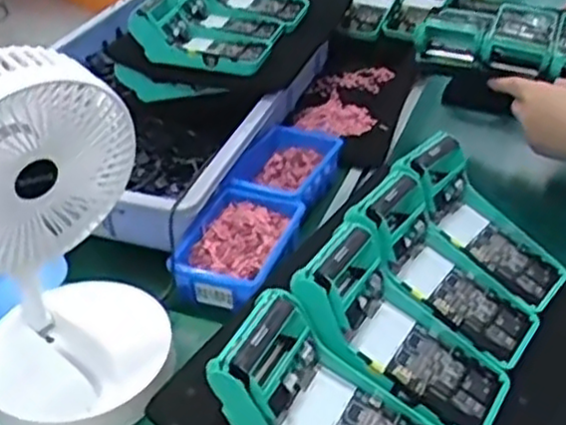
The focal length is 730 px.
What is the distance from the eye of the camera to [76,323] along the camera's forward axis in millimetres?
647

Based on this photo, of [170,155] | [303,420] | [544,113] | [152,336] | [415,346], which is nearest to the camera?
[303,420]

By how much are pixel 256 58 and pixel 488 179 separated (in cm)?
32.6

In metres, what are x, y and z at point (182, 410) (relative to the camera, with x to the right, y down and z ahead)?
(-0.067, 0.132, 0.484)

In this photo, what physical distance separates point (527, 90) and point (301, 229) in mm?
273

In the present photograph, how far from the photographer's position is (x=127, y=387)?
59.6 centimetres

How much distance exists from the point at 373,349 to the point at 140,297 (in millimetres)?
226

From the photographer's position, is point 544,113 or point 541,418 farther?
point 544,113

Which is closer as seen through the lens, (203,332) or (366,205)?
(366,205)

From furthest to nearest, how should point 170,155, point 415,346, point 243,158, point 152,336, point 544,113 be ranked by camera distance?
point 170,155 → point 243,158 → point 544,113 → point 152,336 → point 415,346

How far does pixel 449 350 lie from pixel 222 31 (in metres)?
0.563

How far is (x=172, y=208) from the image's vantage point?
0.707 metres

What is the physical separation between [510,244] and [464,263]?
2.56 inches

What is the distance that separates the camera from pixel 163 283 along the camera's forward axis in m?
0.751

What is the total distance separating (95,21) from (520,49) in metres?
0.665

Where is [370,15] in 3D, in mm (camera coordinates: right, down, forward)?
(132, -299, 1103)

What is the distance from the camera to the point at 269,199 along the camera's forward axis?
787 millimetres

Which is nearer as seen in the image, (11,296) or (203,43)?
(11,296)

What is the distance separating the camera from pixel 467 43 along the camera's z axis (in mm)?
807

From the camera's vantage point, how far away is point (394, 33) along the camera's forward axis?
41.70 inches

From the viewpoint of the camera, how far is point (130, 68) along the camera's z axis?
94.3 cm

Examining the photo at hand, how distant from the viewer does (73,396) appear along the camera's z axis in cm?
58.4

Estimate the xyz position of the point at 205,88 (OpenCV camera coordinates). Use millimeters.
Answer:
(-97, -155, 910)
